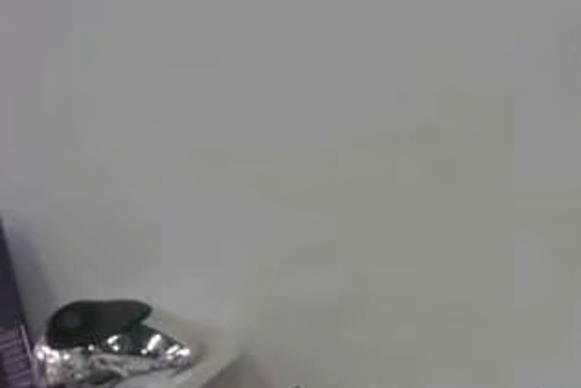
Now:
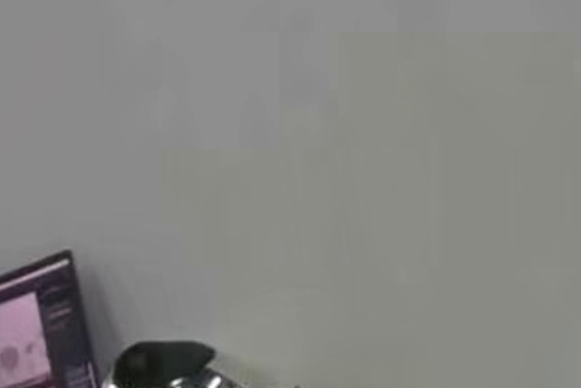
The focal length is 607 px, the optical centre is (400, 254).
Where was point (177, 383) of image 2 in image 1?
[113, 341]
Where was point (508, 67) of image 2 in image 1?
[443, 14]
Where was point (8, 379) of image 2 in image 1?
out of view
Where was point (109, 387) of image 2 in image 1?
[42, 348]
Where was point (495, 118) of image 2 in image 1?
[430, 67]
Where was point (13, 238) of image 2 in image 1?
out of view
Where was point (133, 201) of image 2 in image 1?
[61, 157]
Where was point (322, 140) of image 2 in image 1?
[256, 91]
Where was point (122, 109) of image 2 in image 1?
[45, 60]
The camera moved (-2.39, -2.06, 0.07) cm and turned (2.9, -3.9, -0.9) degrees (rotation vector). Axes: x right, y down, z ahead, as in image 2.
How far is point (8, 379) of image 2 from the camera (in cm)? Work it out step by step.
Match in image 1: out of view, so can't triangulate
Depth: about 83.7 cm
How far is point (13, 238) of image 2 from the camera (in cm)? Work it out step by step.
Match in image 1: out of view, so can't triangulate
Depth: about 85.8 cm
